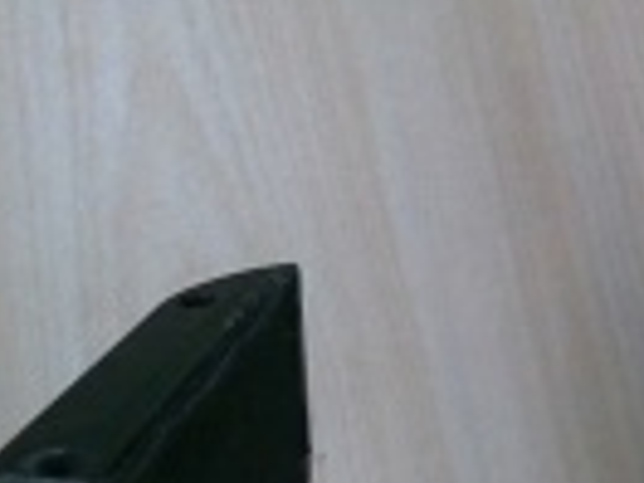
### From where this photo was taken, how far away is the surface at column 456, row 446?
17.9 cm.

### Give an estimate of the distance between the surface at column 51, row 114 and the surface at column 236, row 109.
3.3 cm.

### How far is it from the surface at column 114, row 168 over to the surface at column 456, row 446?
7.8 cm.

